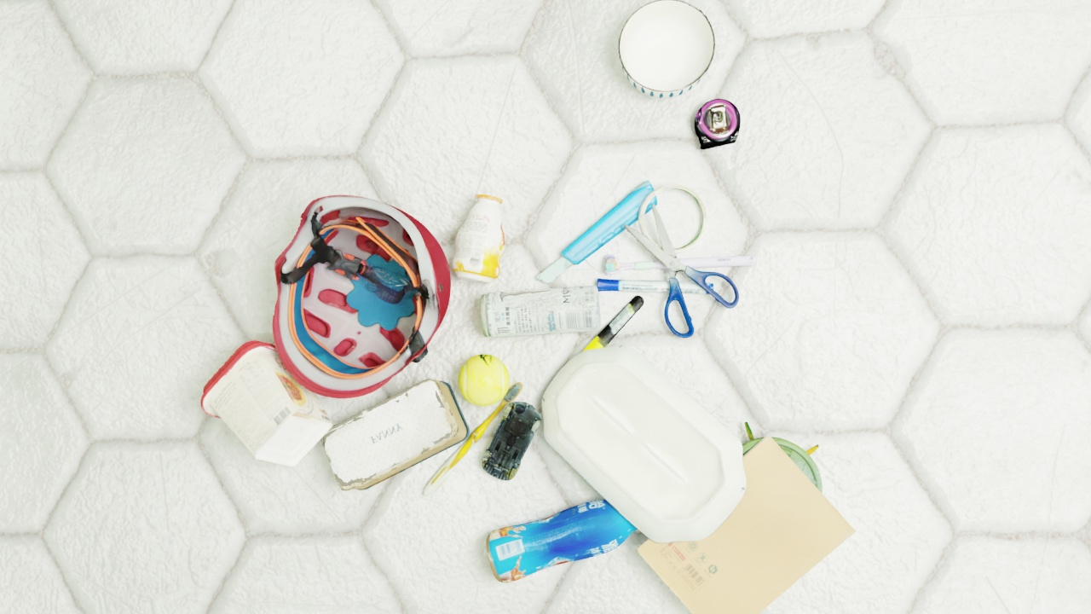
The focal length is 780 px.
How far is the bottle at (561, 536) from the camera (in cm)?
96.0
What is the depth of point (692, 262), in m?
0.97
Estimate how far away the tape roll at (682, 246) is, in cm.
98.1
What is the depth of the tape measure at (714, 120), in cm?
97.8
